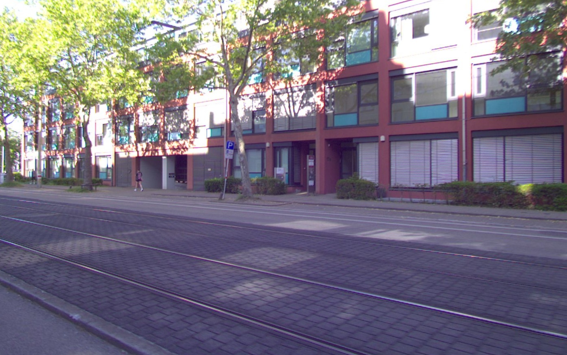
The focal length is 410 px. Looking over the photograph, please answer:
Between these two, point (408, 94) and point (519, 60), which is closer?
point (519, 60)

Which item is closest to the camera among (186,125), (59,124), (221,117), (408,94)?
(408,94)

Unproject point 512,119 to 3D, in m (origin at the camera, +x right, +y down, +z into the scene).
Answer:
(9.44, -2.36, 17.71)

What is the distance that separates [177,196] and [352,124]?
11.2m

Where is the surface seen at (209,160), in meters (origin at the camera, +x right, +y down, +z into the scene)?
(-5.38, -1.17, 29.03)

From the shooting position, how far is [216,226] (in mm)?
9776

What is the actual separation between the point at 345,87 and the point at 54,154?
35603 millimetres

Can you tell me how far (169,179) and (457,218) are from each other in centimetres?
2417

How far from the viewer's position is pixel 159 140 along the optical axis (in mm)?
32284

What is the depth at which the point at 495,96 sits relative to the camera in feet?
60.0

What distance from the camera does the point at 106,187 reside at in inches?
1418

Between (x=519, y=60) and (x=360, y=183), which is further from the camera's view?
(x=360, y=183)

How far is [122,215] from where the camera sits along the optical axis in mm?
12156

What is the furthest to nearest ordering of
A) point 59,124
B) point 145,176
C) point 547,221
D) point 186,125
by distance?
point 59,124
point 145,176
point 186,125
point 547,221

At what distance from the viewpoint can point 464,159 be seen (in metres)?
18.7

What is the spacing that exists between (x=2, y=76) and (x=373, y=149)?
113ft

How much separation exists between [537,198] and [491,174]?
6.28ft

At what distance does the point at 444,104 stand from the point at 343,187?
594 cm

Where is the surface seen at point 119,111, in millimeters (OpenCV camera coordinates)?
(-15080, -5884, 36012)

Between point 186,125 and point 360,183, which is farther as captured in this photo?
point 186,125

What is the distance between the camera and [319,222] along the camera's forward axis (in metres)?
11.8

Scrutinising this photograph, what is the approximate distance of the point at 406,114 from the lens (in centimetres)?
2500

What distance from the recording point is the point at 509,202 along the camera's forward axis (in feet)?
54.9
